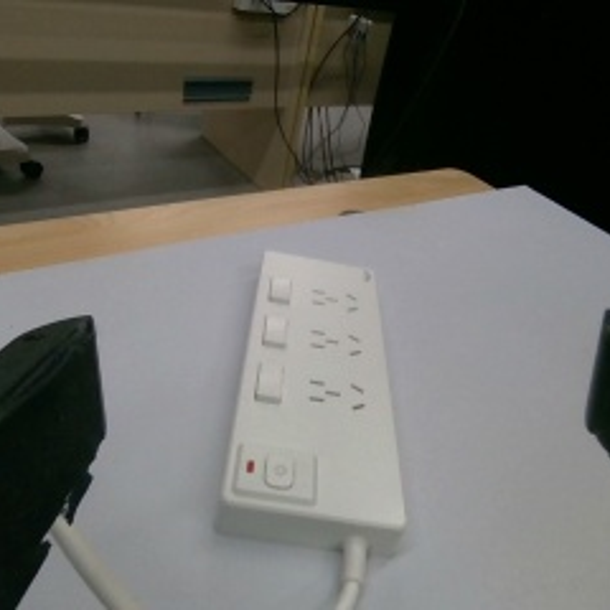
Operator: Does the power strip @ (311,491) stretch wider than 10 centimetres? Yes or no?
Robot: no
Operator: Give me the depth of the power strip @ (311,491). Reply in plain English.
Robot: Seen from the camera, the power strip @ (311,491) lies at a depth of 9.9 inches.
